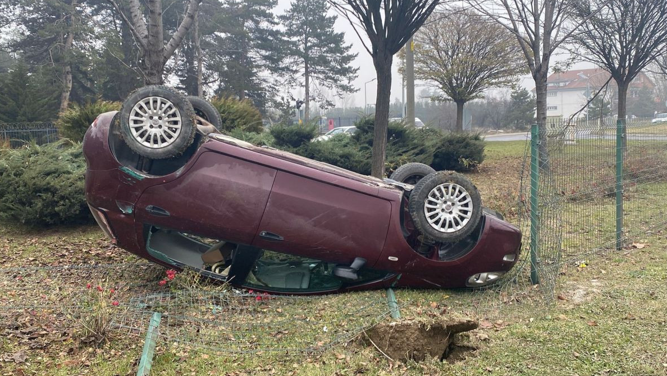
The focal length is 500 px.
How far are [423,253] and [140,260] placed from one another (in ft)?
12.2

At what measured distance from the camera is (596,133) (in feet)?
20.7

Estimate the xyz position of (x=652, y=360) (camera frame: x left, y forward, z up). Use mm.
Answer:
(-2326, 3624, -1256)

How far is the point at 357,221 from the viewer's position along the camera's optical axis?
194 inches

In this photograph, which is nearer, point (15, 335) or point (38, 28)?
point (15, 335)

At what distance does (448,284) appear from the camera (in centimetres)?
544

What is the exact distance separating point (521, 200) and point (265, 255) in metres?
3.70

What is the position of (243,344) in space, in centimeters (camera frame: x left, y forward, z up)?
(75, 416, -131)

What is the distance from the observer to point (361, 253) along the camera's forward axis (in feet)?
16.3

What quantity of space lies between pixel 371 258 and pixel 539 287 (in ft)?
6.47

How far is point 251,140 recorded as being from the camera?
10783mm

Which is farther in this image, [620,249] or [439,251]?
[620,249]

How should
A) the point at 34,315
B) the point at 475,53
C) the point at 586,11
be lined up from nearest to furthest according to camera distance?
the point at 34,315
the point at 586,11
the point at 475,53

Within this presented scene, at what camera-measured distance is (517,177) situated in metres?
12.6

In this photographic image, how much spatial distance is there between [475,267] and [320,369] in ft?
7.46

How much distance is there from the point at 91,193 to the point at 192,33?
29154 mm

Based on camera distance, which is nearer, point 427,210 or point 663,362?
point 663,362

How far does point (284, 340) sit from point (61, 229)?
549 cm

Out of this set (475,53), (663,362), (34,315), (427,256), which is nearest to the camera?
(663,362)

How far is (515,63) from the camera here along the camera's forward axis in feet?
77.9

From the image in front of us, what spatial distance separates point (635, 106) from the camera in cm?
6420

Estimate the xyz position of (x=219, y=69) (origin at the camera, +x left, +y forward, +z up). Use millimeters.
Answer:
(7763, 34010, 8089)

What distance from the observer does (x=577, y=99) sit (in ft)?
227
